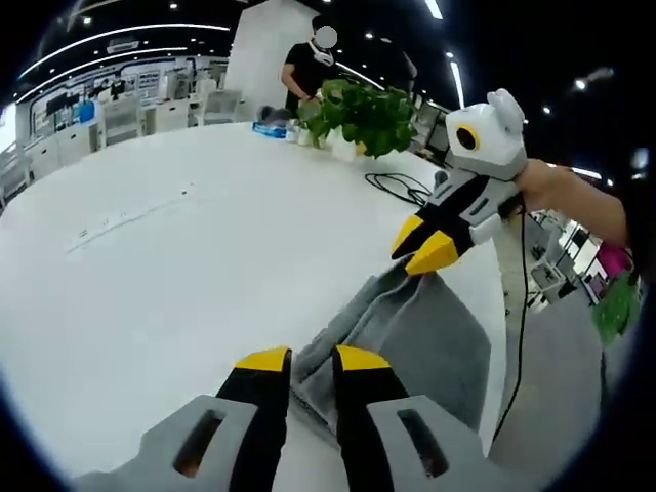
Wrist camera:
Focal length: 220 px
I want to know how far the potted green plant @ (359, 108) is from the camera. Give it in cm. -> 51.9 centimetres
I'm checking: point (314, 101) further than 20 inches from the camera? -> yes
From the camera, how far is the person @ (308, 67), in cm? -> 108.9 centimetres
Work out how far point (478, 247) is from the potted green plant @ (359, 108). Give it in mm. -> 516 millimetres
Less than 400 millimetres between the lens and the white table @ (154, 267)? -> yes
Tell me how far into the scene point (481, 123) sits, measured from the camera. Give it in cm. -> 12.8 centimetres
